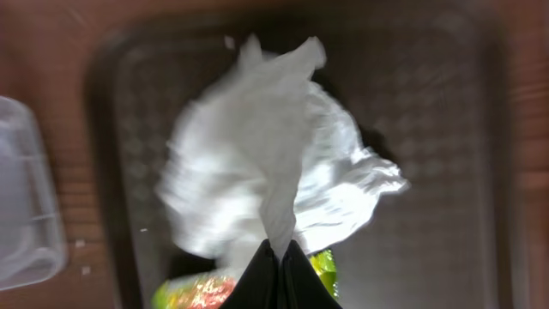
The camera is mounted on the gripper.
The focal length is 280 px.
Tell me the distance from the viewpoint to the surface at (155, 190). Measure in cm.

21.4 cm

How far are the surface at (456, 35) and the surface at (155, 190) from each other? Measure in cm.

25.8 cm

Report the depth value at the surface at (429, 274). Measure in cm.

21.9 cm

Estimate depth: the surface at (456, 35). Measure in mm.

208 mm

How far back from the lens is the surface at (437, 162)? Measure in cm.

21.4 cm

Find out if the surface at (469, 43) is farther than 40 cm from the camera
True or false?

false

